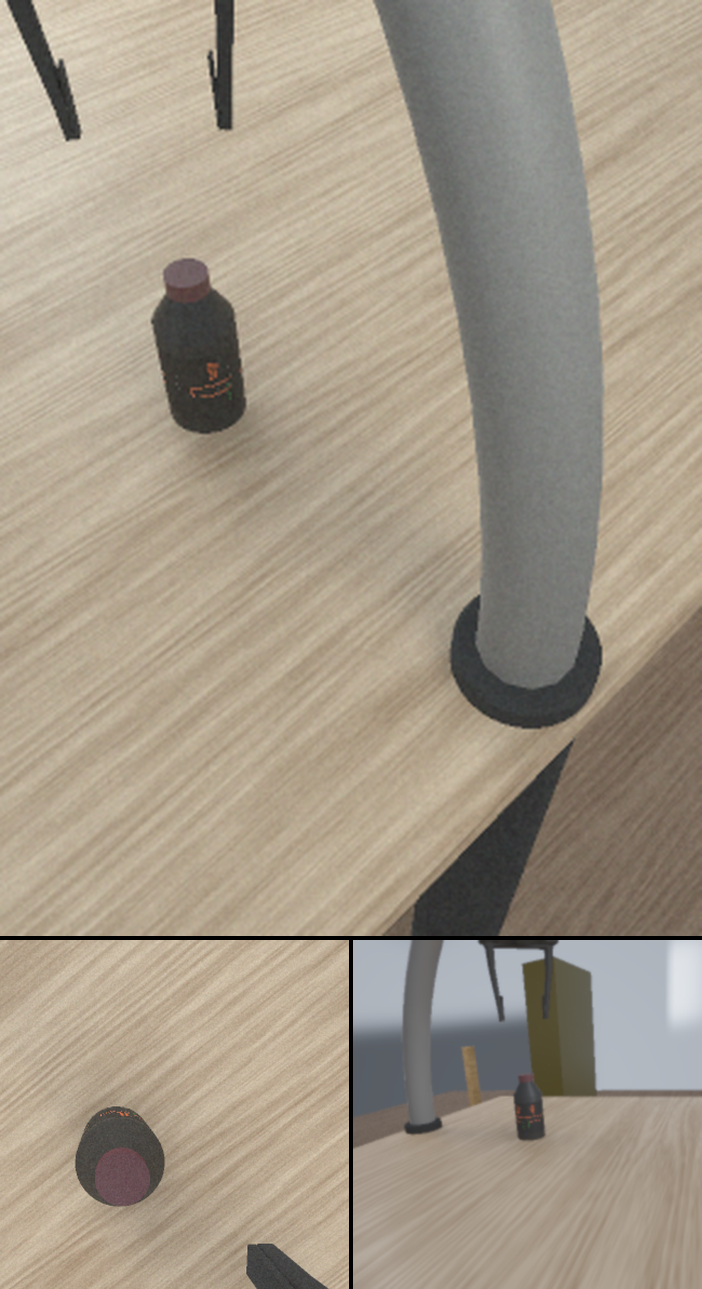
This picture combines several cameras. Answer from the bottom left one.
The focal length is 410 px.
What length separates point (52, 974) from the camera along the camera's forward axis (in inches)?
12.64

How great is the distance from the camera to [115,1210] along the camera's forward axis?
351 mm

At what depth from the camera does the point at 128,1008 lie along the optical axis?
1.096 ft

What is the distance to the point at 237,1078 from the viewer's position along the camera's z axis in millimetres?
356

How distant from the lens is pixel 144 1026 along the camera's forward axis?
0.338 m

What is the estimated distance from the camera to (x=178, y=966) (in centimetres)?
33.7

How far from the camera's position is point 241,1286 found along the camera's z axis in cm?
37.7
